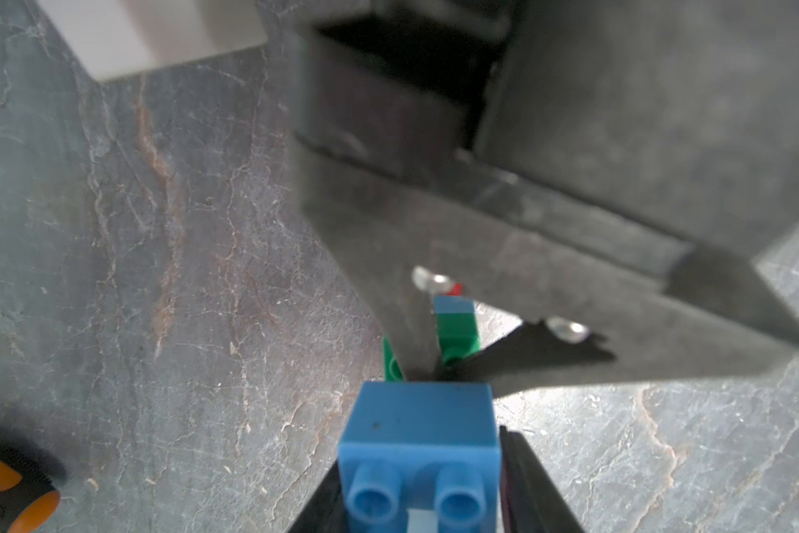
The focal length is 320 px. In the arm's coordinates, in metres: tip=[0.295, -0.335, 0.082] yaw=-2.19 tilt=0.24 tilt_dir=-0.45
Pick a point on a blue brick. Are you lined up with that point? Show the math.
Blue brick: at (420, 448)
Going straight down, the gripper lands at: (432, 456)
Offset right in the image ~ -0.001 m
Offset up in the image ~ 0.022 m
Image right, in the arm's axes = (cos(yaw), sin(yaw)) = (cos(-2.19), sin(-2.19)) = (-0.580, -0.814)
Image up, in the arm's axes = (-sin(yaw), cos(yaw)) = (0.814, -0.580)
Move = offset right * image right + offset up * image up = -0.001 * (-0.580, -0.814) + 0.022 * (0.814, -0.580) = (0.018, -0.012) m
New position = tip + move = (0.295, -0.335) + (0.018, -0.012) = (0.313, -0.347) m
Length of the move = sqrt(0.018**2 + (-0.012)**2) = 0.022 m
Lined up (within 0.02 m)? 0.022 >= 0.02, so no
